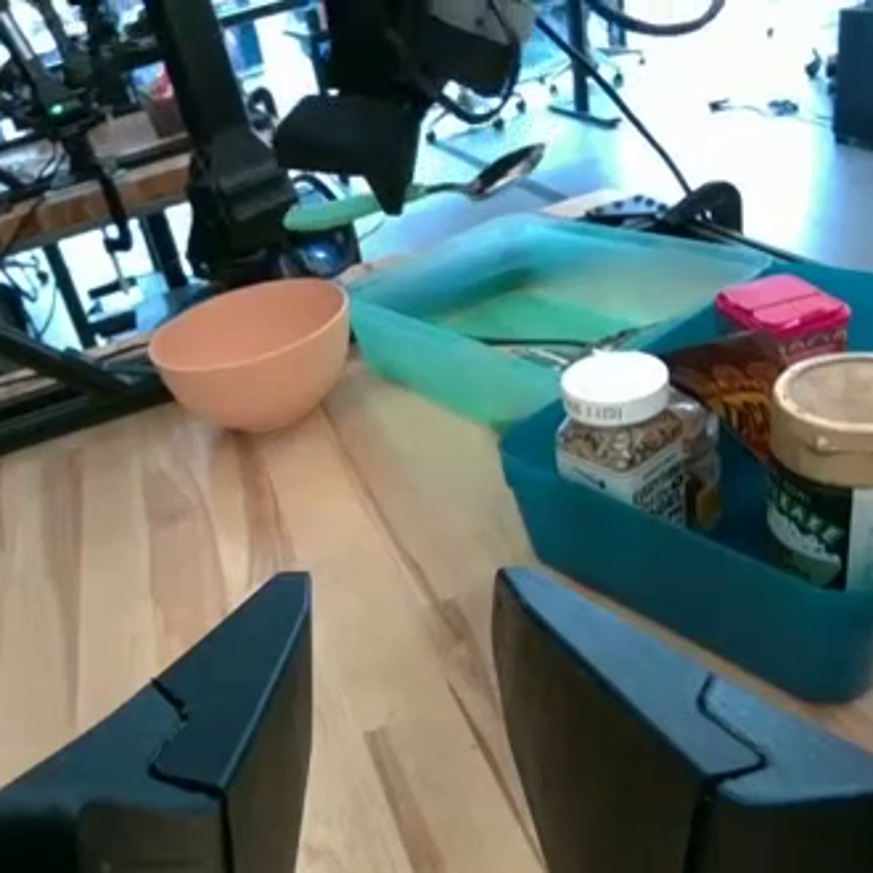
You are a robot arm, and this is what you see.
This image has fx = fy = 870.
Since the white-capped jar seen at column 615, row 435 won't move, the pink-topped box seen at column 787, row 313 must go to the left in the image to meet it.
Considering only the image's vertical axis, the way the pink-topped box seen at column 787, row 313 lies from the brown-lidded jar seen at column 861, row 464 is up.
Horizontal move in the image needed to bring the white-capped jar seen at column 615, row 435 to the brown-lidded jar seen at column 861, row 464: right.
